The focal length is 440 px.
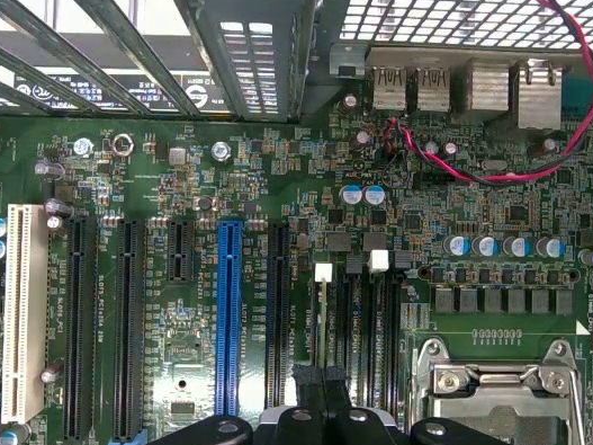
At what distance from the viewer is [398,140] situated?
18.7 centimetres

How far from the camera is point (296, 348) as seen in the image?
0.622 feet

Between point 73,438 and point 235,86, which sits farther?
point 73,438

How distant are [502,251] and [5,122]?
221mm

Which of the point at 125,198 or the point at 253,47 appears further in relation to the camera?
the point at 125,198

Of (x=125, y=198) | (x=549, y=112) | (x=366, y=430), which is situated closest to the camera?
(x=366, y=430)

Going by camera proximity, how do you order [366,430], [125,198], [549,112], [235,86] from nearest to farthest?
[366,430] < [235,86] < [549,112] < [125,198]

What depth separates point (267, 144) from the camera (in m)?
0.190

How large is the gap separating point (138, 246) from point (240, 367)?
0.067 m

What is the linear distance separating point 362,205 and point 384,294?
3.9cm

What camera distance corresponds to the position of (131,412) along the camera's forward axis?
0.604 ft

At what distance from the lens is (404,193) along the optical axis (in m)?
0.191

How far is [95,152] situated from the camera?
7.39 inches

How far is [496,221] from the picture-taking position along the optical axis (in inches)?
7.56

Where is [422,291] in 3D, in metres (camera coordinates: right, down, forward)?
(0.054, 0.030, 0.191)

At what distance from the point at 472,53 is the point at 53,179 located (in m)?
0.174

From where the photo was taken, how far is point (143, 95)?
0.159 meters

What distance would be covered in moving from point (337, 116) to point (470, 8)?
0.241 ft

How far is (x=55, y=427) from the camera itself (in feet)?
0.613

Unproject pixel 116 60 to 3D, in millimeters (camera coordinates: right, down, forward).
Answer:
(-51, -46, 124)

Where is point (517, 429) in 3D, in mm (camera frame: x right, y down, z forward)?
(94, 89, 189)

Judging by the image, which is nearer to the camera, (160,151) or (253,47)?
(253,47)

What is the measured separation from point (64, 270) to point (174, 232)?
50 millimetres
